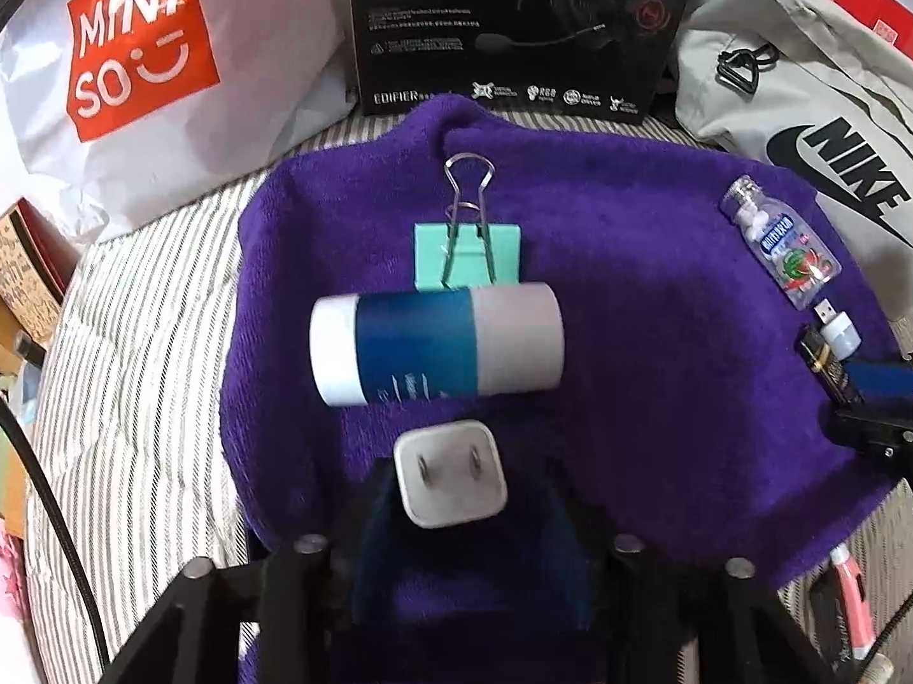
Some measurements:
Of the two, the white plug adapter and the mint binder clip, the one nearest the camera is the white plug adapter.
From where the picture was taken, the blue-and-white tube is about 11 cm away.
Width-wise, the white plug adapter comes in at 3 cm.
In camera coordinates, the purple towel has a depth of 14 cm.
